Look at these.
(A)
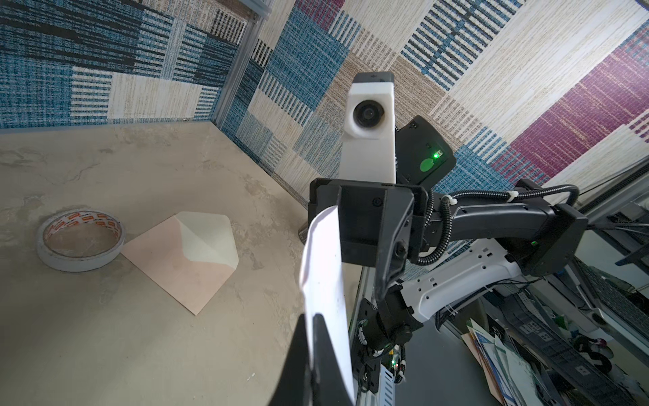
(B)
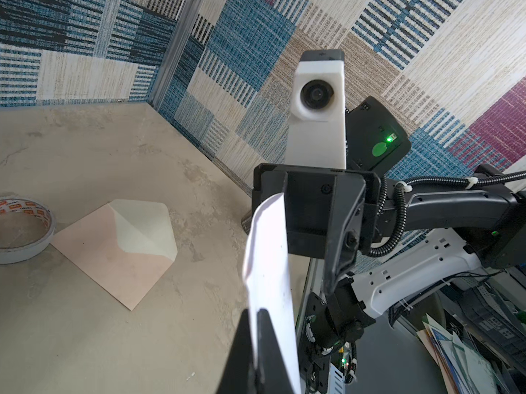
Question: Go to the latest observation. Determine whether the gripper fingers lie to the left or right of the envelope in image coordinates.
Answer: right

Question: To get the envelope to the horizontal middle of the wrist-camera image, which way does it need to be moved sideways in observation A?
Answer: right

